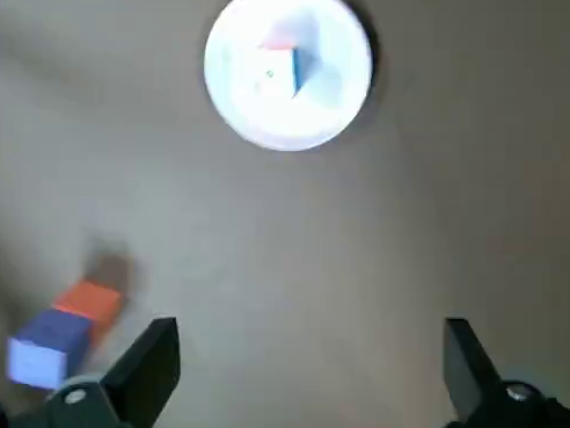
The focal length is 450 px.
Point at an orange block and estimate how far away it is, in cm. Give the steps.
Pixel: (87, 299)
Opposite edges: (72, 288), (112, 324)
Apparent size = sqrt((112 - 72)**2 + (324 - 288)**2) = 54 px
Actual size ~ 7.1 cm
Distance = focal length * actual size / apparent size = 450 * 7.1 / 54 = 59.2 cm
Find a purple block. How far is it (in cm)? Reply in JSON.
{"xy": [49, 349], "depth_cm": 50.3}
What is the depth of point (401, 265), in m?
0.580
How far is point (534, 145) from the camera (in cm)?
52.5
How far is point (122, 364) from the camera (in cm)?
11.3
